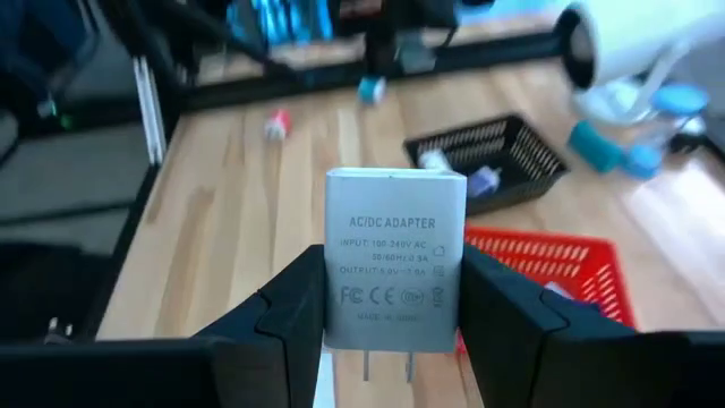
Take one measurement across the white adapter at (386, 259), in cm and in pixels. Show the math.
Real size: about 3.4 cm
Edges: (325, 257), (459, 262)
Size in pixels = sqrt((459 - 325)^2 + (262 - 257)^2) = 134 px
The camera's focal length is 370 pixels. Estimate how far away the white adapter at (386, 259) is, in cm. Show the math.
Distance = focal length * real size / size in pixels = 370 * 3.4 / 134 = 9.4 cm
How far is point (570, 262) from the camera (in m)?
0.35
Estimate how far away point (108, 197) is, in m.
0.52
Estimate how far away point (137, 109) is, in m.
0.64
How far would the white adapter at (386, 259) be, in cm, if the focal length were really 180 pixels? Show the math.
Distance = focal length * real size / size in pixels = 180 * 3.4 / 134 = 4.6 cm
